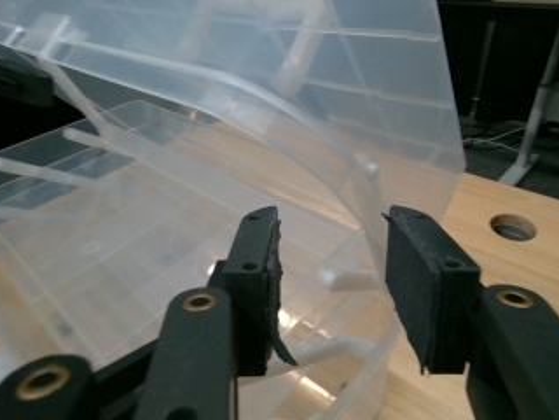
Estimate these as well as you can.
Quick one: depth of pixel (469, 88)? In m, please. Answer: Approx. 1.99 meters.
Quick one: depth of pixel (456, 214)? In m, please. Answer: Approx. 0.45 meters.
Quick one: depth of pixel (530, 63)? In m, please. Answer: Approx. 1.74 meters.
